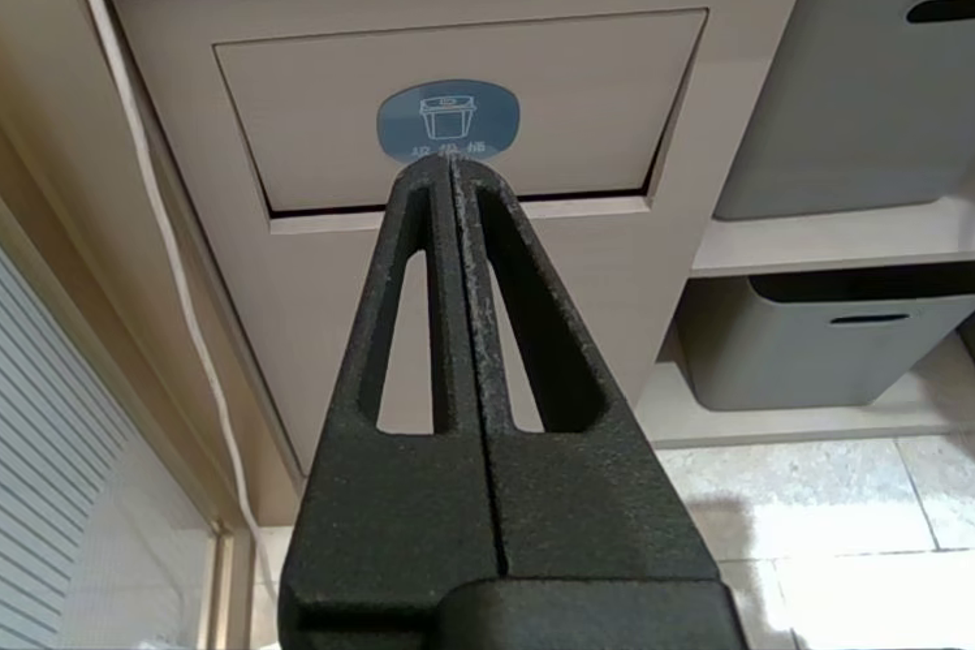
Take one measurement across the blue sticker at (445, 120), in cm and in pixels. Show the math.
True span ≈ 10.0 cm
Endpoints: (376, 124), (518, 117)
Span in pixels = √((518 - 376)² + (124 - 117)²) = 142 px
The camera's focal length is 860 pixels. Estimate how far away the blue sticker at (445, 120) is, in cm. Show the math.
Distance = focal length × true span / span in pixels = 860 × 10.0 / 142 = 60.6 cm
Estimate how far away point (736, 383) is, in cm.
103.4
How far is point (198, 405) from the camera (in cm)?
83.4
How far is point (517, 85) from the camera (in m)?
0.568
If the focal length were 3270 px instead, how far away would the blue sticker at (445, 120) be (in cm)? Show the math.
Distance = focal length × true span / span in pixels = 3270 × 10.0 / 142 = 230.3 cm
